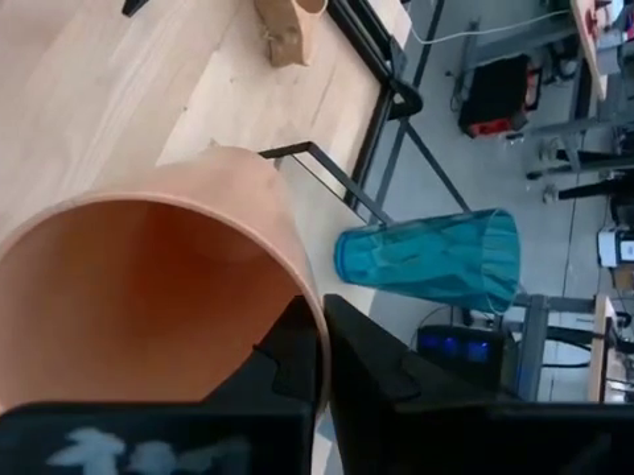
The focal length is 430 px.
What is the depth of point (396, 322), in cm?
241.8
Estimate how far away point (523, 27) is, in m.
2.800
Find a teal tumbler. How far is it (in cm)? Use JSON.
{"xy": [441, 259], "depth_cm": 36.2}
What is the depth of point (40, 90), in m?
0.389
